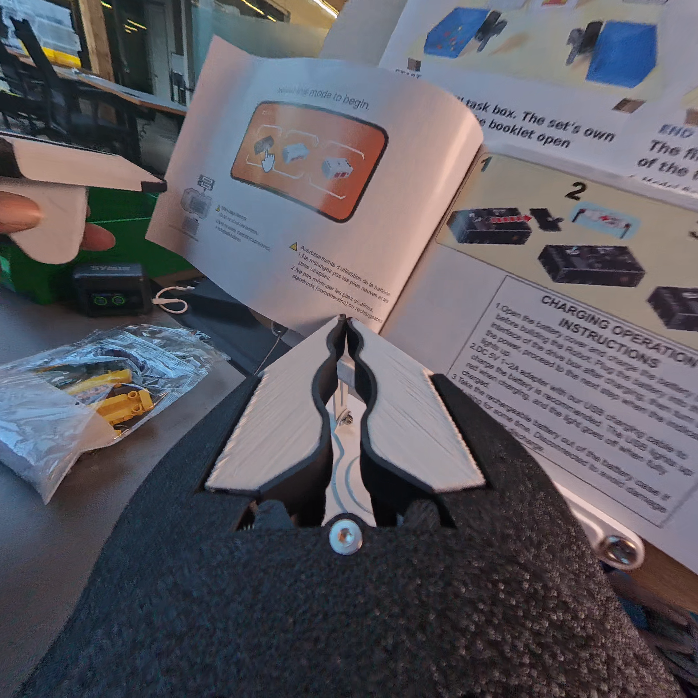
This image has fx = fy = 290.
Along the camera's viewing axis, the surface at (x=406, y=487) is 2.6 inches out.
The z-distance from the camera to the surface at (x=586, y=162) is 5.2 inches.
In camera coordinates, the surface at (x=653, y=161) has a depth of 4.8 inches.
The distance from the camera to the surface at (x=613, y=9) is 5.1 inches.
